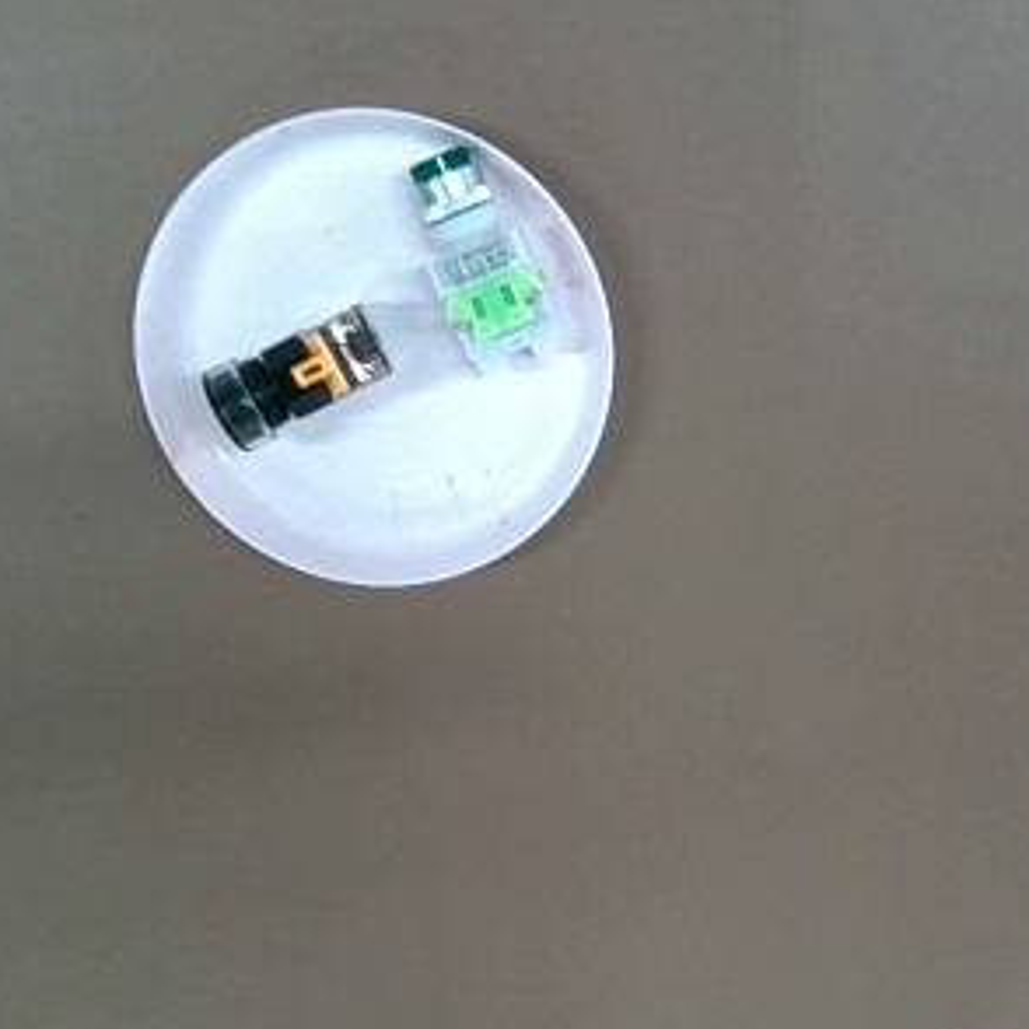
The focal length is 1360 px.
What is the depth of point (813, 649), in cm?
57.9
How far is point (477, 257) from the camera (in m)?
0.501
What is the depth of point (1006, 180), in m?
0.523
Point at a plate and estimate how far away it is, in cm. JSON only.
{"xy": [421, 481], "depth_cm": 55.4}
